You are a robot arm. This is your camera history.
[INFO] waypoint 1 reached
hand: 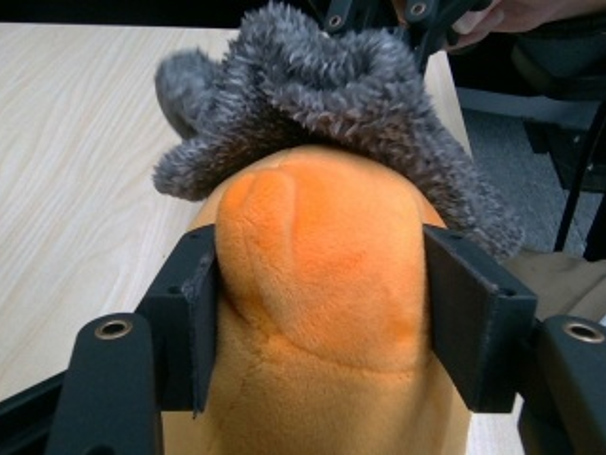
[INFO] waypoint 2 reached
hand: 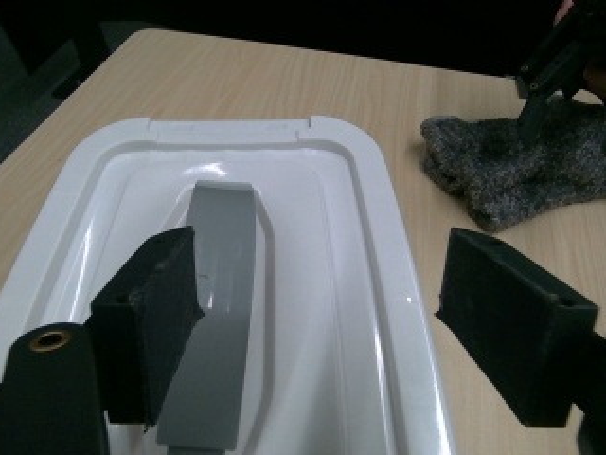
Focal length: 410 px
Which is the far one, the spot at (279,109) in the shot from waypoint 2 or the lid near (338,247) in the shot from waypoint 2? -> spot at (279,109) in the shot from waypoint 2
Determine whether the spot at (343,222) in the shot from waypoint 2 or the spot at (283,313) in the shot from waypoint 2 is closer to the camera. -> spot at (283,313) in the shot from waypoint 2
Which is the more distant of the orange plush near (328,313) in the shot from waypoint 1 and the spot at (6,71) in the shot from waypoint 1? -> spot at (6,71) in the shot from waypoint 1
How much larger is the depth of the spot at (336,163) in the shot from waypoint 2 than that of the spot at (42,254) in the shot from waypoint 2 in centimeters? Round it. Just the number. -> 5
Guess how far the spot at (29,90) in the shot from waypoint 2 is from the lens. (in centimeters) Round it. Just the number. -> 160
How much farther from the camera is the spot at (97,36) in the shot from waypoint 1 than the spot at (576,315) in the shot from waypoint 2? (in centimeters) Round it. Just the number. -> 39
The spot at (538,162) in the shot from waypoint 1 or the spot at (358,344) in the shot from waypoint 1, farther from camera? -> spot at (538,162) in the shot from waypoint 1
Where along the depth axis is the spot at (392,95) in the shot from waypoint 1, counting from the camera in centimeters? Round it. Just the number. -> 11
